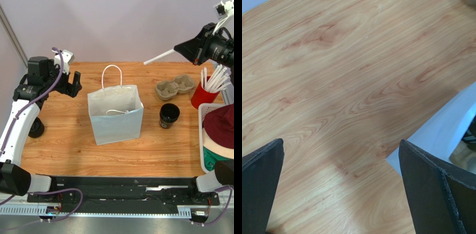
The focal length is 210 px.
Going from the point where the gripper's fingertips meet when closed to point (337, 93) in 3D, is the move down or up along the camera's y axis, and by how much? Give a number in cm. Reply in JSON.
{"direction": "up", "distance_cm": 6.9}

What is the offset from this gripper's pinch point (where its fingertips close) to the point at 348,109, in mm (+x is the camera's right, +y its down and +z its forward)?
(-9, -35, 289)

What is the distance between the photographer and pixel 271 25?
467mm

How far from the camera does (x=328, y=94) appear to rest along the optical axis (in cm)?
44.2

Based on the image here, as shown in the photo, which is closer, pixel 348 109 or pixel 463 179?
pixel 463 179

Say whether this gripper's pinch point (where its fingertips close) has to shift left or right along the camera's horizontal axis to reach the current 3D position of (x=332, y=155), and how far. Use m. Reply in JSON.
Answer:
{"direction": "left", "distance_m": 0.040}

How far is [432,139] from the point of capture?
0.23 m

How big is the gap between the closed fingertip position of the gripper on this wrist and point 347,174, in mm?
281

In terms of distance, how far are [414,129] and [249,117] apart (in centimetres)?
34.2

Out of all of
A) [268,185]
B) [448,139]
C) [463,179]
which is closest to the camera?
[463,179]

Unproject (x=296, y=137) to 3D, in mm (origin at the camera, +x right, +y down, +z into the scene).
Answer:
(-129, 42, 422)

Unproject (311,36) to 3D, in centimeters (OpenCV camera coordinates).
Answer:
(-10.7, -18.1, 46.5)

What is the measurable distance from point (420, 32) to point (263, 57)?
13.79 inches

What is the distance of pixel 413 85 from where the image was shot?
0.45 m

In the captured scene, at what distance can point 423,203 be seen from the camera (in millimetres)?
107

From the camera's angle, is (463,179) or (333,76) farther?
(333,76)

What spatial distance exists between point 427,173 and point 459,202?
27 millimetres

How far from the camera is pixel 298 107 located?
434mm

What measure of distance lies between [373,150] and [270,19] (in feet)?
1.23

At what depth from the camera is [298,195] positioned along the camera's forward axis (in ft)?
1.32

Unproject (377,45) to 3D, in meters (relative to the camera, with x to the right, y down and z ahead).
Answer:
(0.038, -0.156, 0.467)

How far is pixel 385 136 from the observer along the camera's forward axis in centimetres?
43.0

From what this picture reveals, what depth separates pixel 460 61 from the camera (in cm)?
46.7

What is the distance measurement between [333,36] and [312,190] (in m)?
0.33

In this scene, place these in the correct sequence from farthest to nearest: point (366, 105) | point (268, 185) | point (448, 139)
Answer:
1. point (366, 105)
2. point (448, 139)
3. point (268, 185)

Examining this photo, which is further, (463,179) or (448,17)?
(448,17)

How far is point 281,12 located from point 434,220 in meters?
0.52
